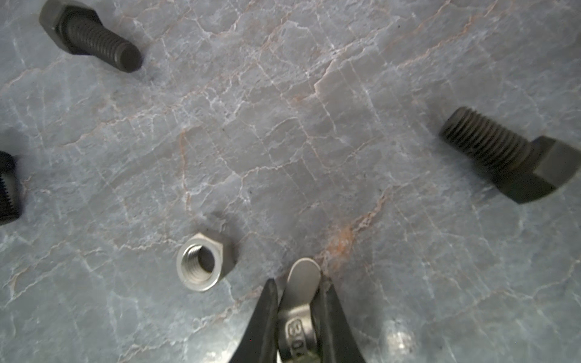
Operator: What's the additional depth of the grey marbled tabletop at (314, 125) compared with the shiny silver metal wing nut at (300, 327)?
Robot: 23 mm
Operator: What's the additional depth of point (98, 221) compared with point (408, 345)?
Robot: 24 mm
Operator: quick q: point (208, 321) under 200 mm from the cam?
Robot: yes
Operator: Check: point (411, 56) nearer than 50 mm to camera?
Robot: no
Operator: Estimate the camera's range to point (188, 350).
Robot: 107 mm
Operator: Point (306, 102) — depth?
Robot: 108 mm
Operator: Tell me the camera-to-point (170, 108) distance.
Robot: 117 mm
